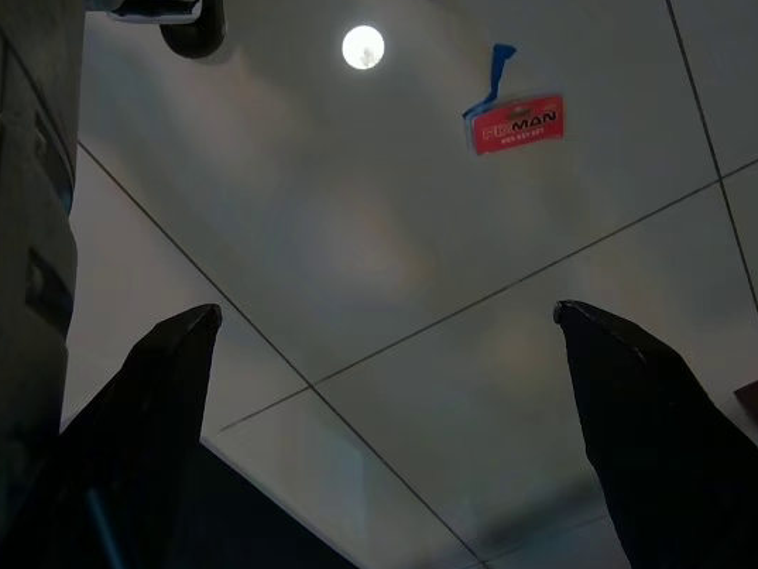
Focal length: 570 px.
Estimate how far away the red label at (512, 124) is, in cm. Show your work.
Physical size ≈ 9.3 cm
Edges: (473, 133), (561, 114)
Apparent size = √((561 − 473)² + (133 − 114)²) = 90 px
Distance = focal length × physical size / apparent size = 570 × 9.3 / 90 = 58.9 cm
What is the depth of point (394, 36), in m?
0.54
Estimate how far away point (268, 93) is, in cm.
55.8
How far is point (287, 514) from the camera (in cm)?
90.9
